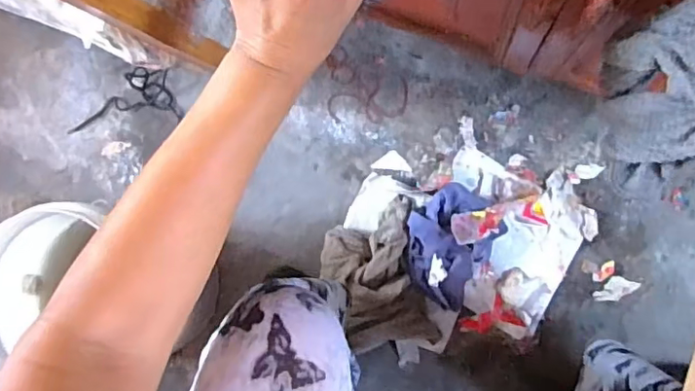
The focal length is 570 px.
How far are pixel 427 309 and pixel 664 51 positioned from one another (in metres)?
0.561

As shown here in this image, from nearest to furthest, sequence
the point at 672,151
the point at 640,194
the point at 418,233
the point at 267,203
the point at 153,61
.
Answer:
the point at 672,151
the point at 640,194
the point at 153,61
the point at 418,233
the point at 267,203

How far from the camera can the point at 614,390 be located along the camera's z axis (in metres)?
0.615

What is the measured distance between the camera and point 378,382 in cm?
82.9

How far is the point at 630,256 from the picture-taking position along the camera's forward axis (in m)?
0.785

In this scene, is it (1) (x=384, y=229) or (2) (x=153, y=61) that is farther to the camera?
(1) (x=384, y=229)

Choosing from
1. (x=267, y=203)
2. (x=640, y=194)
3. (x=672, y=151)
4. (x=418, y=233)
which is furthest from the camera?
(x=267, y=203)

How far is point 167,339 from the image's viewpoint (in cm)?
36.9

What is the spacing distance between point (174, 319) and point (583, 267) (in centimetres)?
60.9

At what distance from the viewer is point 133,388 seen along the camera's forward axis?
346 millimetres

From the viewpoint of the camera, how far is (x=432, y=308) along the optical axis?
2.691 feet

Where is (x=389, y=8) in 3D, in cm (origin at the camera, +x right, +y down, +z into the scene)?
(4.4, -19.4, 58.7)

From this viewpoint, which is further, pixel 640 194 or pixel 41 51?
pixel 41 51

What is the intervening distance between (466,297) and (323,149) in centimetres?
30.7

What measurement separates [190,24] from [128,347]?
32.9 cm

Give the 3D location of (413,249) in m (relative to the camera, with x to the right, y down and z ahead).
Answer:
(0.093, 0.076, 0.798)

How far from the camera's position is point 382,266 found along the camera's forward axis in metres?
0.787

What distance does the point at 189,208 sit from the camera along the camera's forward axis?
1.218ft

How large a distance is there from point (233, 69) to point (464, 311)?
0.561 metres

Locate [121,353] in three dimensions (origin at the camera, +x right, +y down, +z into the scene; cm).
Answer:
(-13.9, 9.7, 34.7)

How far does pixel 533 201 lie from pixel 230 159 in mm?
545

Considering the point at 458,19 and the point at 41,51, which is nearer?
the point at 458,19

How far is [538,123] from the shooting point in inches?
32.06
